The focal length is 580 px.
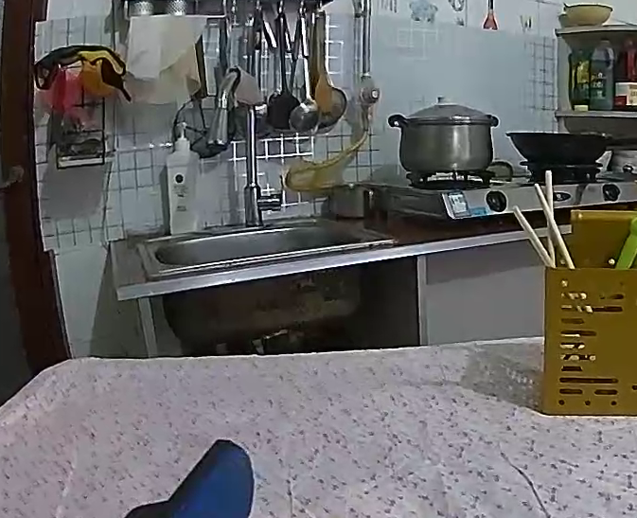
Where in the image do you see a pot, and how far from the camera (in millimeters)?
(444, 138), 1400 millimeters

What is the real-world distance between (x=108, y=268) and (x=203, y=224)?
0.952 feet

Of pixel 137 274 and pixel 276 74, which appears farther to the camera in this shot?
pixel 276 74

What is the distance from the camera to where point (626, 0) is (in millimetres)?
2043

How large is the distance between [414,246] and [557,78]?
4.033 ft

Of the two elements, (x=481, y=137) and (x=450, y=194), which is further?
(x=481, y=137)

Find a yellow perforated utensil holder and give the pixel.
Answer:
(632, 341)

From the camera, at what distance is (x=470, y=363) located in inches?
22.40

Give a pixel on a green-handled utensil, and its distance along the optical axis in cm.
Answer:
(632, 240), 44.9 cm

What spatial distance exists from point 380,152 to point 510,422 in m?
1.38

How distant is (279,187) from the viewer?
160.1 centimetres

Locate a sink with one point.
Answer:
(262, 245)

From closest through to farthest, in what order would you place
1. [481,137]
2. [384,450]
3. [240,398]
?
[384,450], [240,398], [481,137]

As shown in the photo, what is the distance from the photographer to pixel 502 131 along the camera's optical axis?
1925 millimetres

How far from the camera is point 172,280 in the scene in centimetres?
101.3

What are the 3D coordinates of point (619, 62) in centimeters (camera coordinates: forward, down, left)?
(181.1, -72.9, -103.5)

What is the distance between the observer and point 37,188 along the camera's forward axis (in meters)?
1.43

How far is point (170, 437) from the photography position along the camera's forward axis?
1.554 ft

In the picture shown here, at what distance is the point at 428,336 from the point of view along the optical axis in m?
1.27

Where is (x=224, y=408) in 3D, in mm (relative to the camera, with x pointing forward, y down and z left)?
(521, 133, 90)

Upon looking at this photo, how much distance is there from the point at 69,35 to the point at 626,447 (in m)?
1.54
